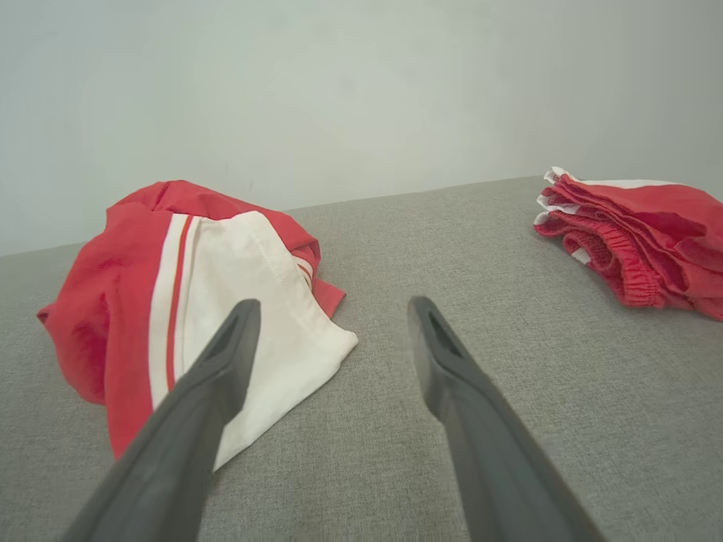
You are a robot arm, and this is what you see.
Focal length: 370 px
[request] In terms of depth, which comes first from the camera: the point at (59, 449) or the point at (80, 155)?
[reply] The point at (59, 449)
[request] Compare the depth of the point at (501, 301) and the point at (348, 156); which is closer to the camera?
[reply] The point at (501, 301)
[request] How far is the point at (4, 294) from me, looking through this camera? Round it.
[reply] About 14in
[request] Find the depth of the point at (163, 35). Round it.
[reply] About 21in
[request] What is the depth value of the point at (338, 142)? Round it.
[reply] About 24in
